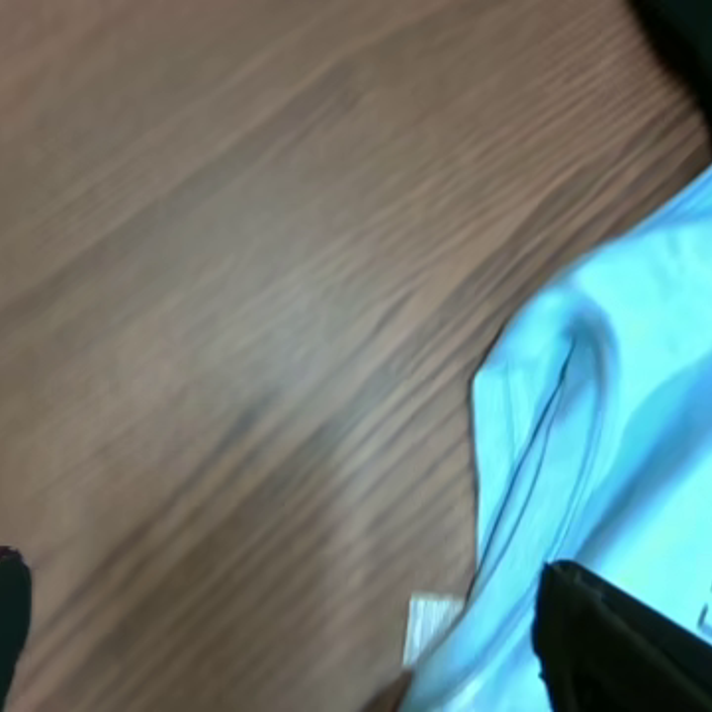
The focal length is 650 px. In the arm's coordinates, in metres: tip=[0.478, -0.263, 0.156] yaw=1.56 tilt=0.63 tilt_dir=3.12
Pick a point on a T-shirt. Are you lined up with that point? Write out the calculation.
T-shirt: at (695, 412)
Where the gripper would land if it went straight down: (281, 514)
Error right in the picture ≈ 0.154 m
Error up in the picture ≈ 0.039 m
Picture right, in the arm's axes = (cos(yaw), sin(yaw)) = (cos(1.56), sin(1.56)) = (0.011, 1.000)
Picture up, in the arm's axes = (-sin(yaw), cos(yaw)) = (-1.000, 0.011)
Move = error right * picture right + error up * picture up = 0.154 * (0.011, 1.000) + 0.039 * (-1.000, 0.011) = (-0.037, 0.154) m
Goal = tip + move = (0.478, -0.263) + (-0.037, 0.154) = (0.441, -0.109) m
Distance to move = sqrt((-0.037)^2 + 0.154^2) = 0.158 m
Lined up (within 0.02 m)? 0.158 >= 0.02, so no
